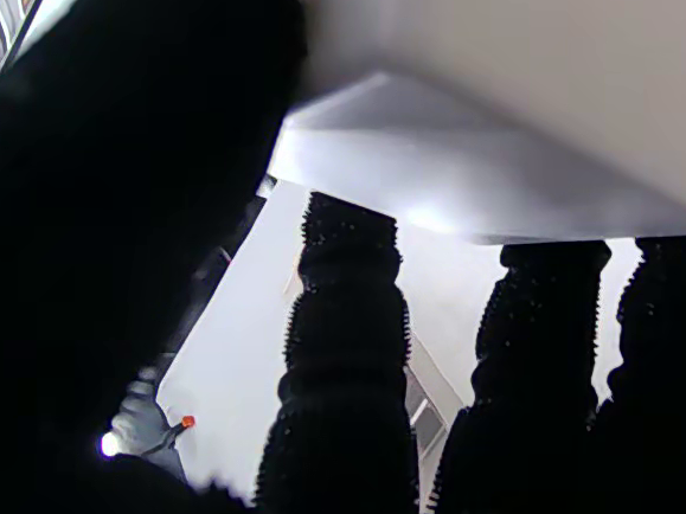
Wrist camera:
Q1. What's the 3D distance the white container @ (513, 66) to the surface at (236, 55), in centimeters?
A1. My estimate is 3.2 cm.

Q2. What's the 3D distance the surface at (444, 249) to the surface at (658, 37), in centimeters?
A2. My estimate is 76.3 cm.

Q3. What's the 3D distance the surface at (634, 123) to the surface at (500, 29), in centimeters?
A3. My estimate is 2.4 cm.

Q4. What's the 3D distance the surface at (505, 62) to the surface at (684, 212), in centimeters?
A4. My estimate is 3.9 cm.

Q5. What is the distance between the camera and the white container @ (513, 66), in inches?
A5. The white container @ (513, 66) sits about 2.9 in away.

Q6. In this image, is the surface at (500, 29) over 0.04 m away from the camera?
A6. yes

